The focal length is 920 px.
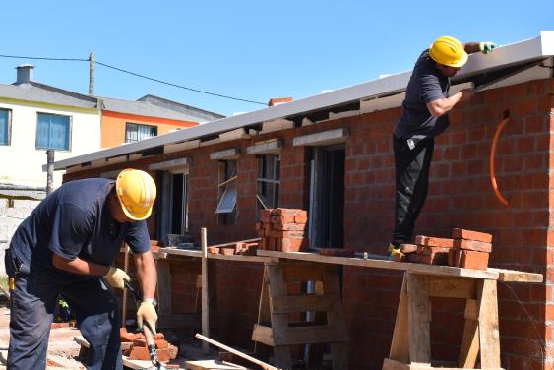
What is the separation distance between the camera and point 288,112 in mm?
11500

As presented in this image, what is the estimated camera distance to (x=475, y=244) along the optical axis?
7.12 metres

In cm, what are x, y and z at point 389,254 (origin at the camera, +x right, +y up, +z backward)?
(111, -69, -903)

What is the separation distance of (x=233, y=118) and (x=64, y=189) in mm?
6760

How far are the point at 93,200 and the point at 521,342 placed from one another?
150 inches

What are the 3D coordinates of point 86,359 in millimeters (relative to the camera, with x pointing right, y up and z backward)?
(-1398, -1282, -6794)

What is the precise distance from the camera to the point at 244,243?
11119mm

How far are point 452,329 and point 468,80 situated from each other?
236 centimetres

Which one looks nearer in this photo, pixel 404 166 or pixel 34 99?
pixel 404 166

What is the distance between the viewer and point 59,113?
127 ft

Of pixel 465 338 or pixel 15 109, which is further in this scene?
pixel 15 109

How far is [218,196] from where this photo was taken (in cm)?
1438

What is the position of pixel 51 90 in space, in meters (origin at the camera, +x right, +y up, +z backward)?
(-10.11, 4.26, -41.99)

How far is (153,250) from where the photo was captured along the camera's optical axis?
13632mm

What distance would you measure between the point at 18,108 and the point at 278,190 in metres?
27.6

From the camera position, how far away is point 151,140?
16.1 m

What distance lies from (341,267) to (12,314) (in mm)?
5594

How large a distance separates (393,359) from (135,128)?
34.1 m

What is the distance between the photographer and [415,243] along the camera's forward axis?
800cm

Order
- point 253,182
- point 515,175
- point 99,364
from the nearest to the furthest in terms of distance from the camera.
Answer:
point 99,364 < point 515,175 < point 253,182

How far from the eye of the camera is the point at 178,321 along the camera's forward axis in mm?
13087

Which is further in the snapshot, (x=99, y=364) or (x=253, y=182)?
(x=253, y=182)

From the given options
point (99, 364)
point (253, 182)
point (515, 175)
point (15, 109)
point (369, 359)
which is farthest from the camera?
point (15, 109)
